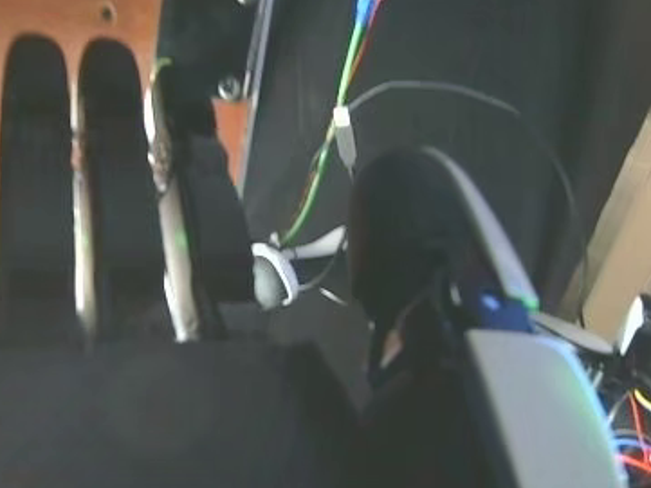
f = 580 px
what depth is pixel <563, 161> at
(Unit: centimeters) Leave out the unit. 124
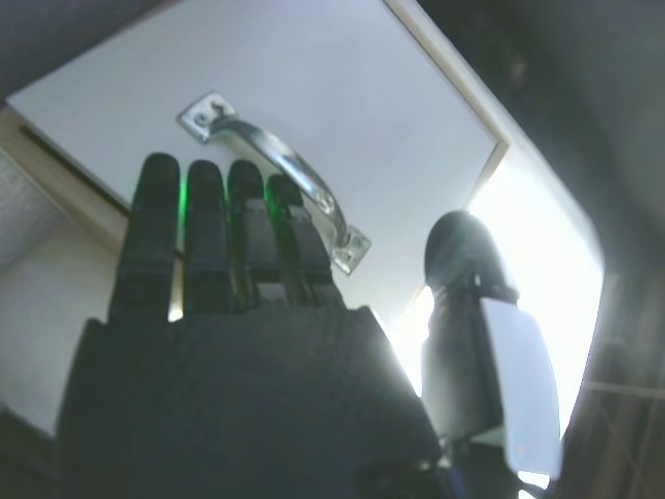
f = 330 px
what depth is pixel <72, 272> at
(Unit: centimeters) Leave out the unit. 32
